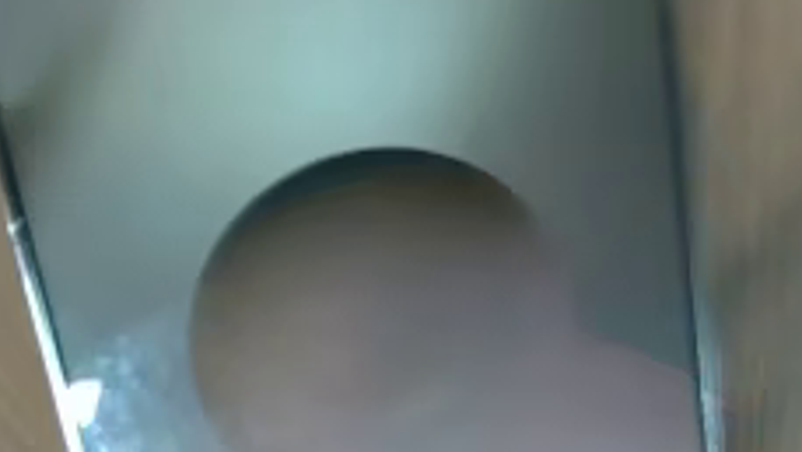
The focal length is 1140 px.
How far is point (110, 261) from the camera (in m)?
0.12
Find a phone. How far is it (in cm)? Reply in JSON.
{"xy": [334, 103], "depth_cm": 12.1}
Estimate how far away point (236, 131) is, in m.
0.12
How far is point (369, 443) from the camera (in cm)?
13.5
